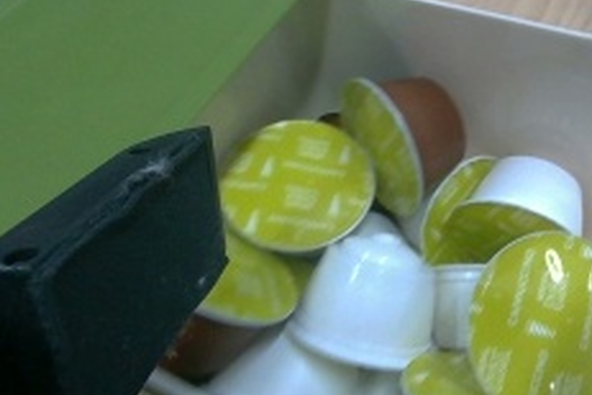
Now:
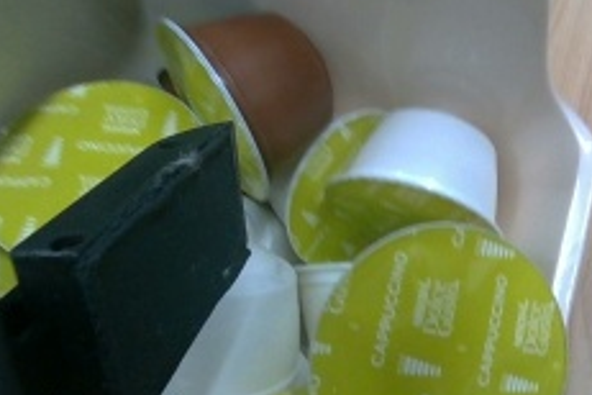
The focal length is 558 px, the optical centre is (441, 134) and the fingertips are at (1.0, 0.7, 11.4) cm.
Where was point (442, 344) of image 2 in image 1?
[556, 316]
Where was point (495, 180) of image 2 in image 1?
[582, 214]
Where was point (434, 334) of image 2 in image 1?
[551, 308]
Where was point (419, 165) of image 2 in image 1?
[528, 196]
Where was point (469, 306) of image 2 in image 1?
[575, 290]
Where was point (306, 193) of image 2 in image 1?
[436, 214]
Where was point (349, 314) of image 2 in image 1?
[494, 287]
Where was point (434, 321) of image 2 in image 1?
[551, 299]
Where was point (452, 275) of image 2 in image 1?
[565, 268]
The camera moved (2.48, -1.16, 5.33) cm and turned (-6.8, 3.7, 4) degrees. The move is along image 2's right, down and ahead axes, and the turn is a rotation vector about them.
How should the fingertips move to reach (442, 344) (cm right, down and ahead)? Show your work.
In image 1: (556, 316)
Lens distortion: small
With the camera's turn undone = (556, 316) rotated by (6.8, -3.7, -4) degrees = (526, 237)
Shift in y = 237 - 344 = -107 px
Pixels from centre = 237 - 134 = 103 px
Depth = (focal length * move down - pixels from centre * move ahead) / shift = (558 * (-1.16) - 103 * 5.33) / (-107) = (-647.28 - 548.99) / (-107) = -1196.27 / (-107) = 11.2 cm
Right of the camera = (x - centre x) * depth / focal length = (442 - 441) * 11.2 / 558 = 0.0 cm
Down from the camera = (y - centre y) * depth / focal length = (344 - 134) * 11.2 / 558 = 4.2 cm
From the fingertips = (right, down, depth) - fingertips = (0.0, 4.2, 11.2) - (1.0, 0.7, 11.4) = (-1.0, 3.5, -0.2) cm
Between the fingers? no
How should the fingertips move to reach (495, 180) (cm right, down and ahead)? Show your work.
In image 1: (582, 214)
Lens distortion: small
With the camera's turn undone = (582, 214) rotated by (6.8, -3.7, -4) degrees = (546, 138)
Shift in x = 546 - 495 = 51 px
Pixels from centre = 546 - 441 = 105 px
Depth = (focal length * move right - pixels from centre * move ahead) / shift = (558 * 2.48 - 105 * 5.33) / 51 = (1383.84 - 559.65) / 51 = 824.19 / 51 = 16.2 cm
Right of the camera = (x - centre x) * depth / focal length = (495 - 441) * 16.2 / 558 = 1.6 cm
Down from the camera = (y - centre y) * depth / focal length = (180 - 134) * 16.2 / 558 = 1.3 cm
From the fingertips = (right, down, depth) - fingertips = (1.6, 1.3, 16.2) - (1.0, 0.7, 11.4) = (0.6, 0.6, 4.8) cm
Between the fingers? no
